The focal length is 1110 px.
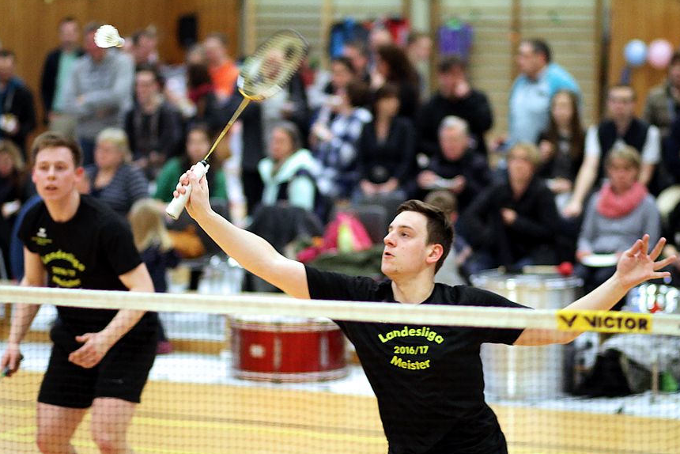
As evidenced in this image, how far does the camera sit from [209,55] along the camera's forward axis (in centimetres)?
1476

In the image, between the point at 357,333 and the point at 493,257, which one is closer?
the point at 357,333

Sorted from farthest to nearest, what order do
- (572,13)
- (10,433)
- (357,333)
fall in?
(572,13), (10,433), (357,333)

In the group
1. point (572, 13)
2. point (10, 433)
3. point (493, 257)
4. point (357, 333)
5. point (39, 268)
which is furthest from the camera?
point (572, 13)

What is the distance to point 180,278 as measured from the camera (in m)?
13.0

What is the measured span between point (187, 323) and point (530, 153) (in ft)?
12.6

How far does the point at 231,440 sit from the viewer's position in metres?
8.36

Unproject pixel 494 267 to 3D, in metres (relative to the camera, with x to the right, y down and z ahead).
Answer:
(1.49, 0.39, 10.72)

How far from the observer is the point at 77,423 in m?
6.14

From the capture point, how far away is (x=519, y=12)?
62.6 feet

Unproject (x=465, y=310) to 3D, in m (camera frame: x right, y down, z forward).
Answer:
(0.51, 0.34, 4.56)

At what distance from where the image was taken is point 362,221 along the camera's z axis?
37.0 ft

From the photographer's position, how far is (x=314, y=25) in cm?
2031

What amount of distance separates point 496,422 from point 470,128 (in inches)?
303

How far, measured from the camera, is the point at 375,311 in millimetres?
4625

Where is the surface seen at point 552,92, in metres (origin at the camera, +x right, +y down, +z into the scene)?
(2.33, -1.48, 12.20)

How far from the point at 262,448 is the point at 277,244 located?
351 cm

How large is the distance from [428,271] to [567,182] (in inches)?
257

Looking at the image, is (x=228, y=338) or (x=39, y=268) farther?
(x=228, y=338)

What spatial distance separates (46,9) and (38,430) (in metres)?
13.9

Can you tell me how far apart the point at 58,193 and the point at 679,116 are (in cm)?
708

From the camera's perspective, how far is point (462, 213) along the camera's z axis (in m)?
11.1

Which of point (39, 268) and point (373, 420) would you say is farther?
point (373, 420)
